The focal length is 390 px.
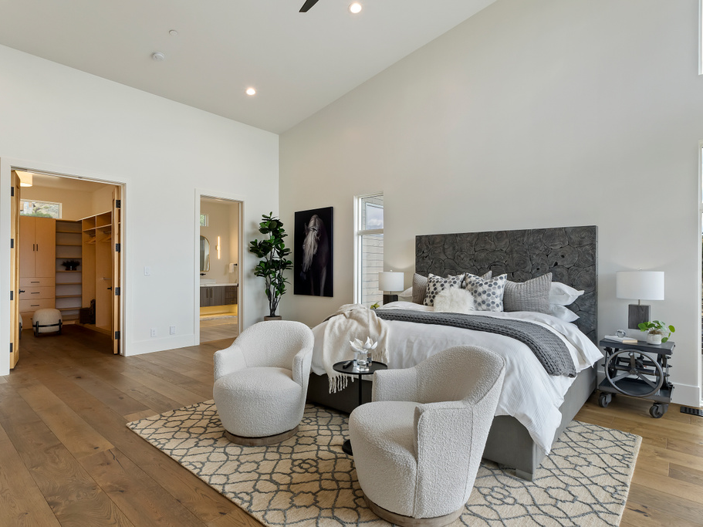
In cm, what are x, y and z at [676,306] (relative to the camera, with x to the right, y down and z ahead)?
(291, 39, 351)

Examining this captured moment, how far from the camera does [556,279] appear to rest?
408cm

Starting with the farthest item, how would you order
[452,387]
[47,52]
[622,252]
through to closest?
[47,52], [622,252], [452,387]

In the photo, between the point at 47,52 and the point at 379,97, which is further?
the point at 379,97

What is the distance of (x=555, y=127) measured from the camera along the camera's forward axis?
13.7ft

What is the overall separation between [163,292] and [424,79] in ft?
15.2

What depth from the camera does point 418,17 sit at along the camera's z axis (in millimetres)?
4646

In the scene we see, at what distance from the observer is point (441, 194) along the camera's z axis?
16.6 feet

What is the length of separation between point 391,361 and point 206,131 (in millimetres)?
4985

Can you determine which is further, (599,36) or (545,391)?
(599,36)

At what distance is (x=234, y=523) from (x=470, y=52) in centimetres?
518

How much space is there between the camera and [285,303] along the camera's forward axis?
7.10 meters

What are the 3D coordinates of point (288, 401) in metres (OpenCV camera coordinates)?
(-0.42, 0.91, 2.60)

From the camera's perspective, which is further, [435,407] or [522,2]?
[522,2]

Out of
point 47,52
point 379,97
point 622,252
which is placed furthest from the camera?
point 379,97

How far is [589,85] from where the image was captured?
12.9ft

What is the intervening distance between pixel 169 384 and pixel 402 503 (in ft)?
9.96

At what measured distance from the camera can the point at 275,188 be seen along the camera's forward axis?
7.20 m

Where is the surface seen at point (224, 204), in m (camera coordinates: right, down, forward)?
(-3.22, -1.51, 9.99)

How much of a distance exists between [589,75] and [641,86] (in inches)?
19.2

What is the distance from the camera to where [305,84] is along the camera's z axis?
225 inches

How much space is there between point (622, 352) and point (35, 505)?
4.12 metres

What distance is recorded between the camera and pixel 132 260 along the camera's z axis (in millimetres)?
5290
